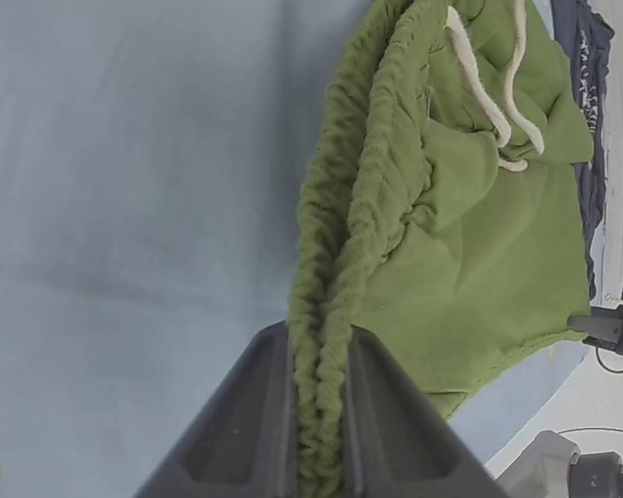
Figure out whether point <267, 120> or point <97, 316> is nearer the camera.

point <97, 316>

Of point <132, 61> and point <599, 199>, which lies nearer to the camera?

point <132, 61>

Q: distance between point <39, 318> and point <97, 316>?

0.018 m

What's the z-distance of point <39, 318> from the camera?

0.110 m

